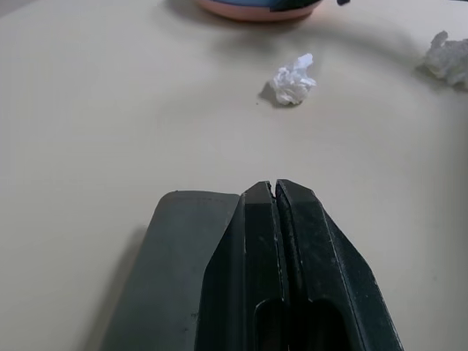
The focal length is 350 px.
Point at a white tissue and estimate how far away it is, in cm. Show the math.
Pixel: (451, 62)
Edges: (447, 83), (460, 41)
Apparent size = √((460 - 447)² + (83 - 41)²) = 44 px
Actual size ≈ 4.3 cm
Depth = focal length × actual size / apparent size = 350 × 4.3 / 44 = 34.2 cm
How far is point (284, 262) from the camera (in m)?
0.064
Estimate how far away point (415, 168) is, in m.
0.252
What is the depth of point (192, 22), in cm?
42.1
